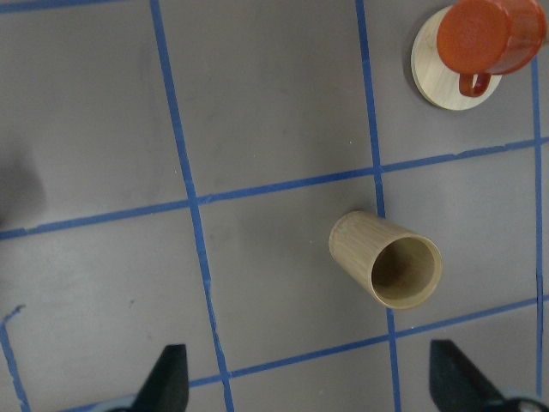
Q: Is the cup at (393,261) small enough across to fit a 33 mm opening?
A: No
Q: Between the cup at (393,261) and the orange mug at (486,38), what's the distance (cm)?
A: ~26.3 cm
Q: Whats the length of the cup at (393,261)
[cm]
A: 14.2 cm end to end.
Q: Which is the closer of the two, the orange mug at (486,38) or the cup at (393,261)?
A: The orange mug sits closer.
